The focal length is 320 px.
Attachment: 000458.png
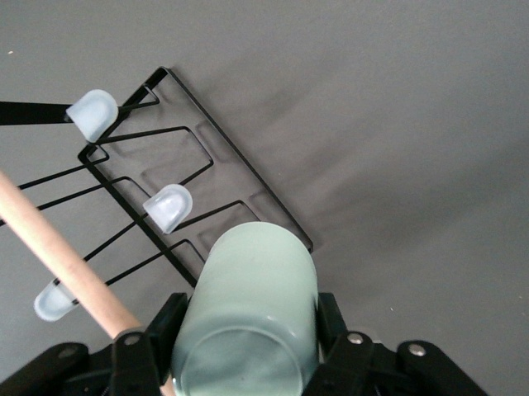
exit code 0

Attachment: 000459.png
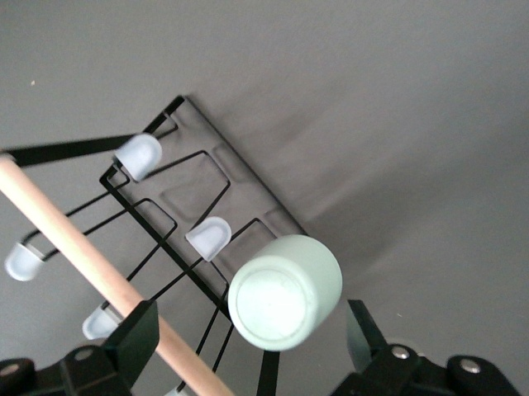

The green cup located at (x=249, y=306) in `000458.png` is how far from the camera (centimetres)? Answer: 12.1 cm
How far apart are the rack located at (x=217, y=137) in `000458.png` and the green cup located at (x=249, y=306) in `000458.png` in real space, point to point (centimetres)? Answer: 22.0 cm
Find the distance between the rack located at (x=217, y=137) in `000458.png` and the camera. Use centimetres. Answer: 31.2 cm
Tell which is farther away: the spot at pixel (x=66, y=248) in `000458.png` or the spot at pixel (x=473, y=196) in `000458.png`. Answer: The spot at pixel (x=473, y=196) in `000458.png`
